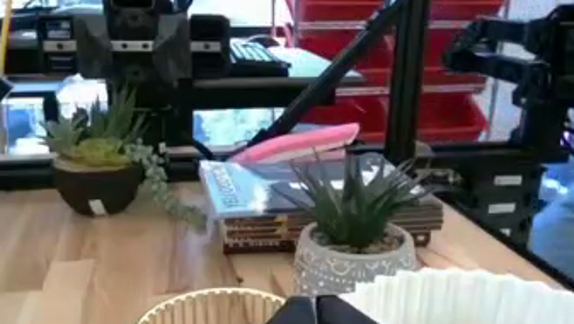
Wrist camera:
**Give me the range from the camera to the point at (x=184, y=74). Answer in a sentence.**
From where the picture was taken, the point at (x=184, y=74) is about 0.587 metres away.

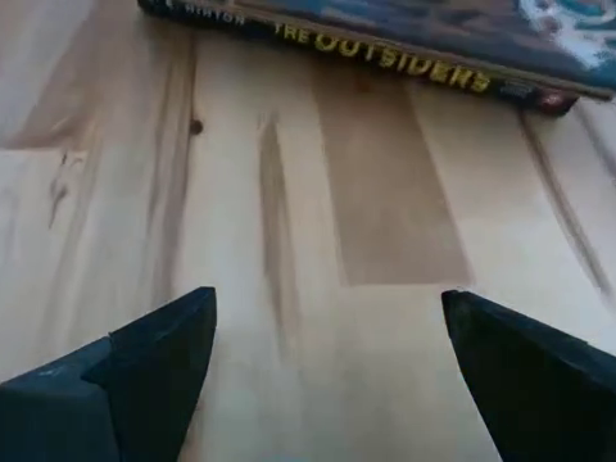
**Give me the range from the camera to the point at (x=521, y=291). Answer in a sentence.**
From where the picture was taken, the point at (x=521, y=291) is about 0.144 metres away.

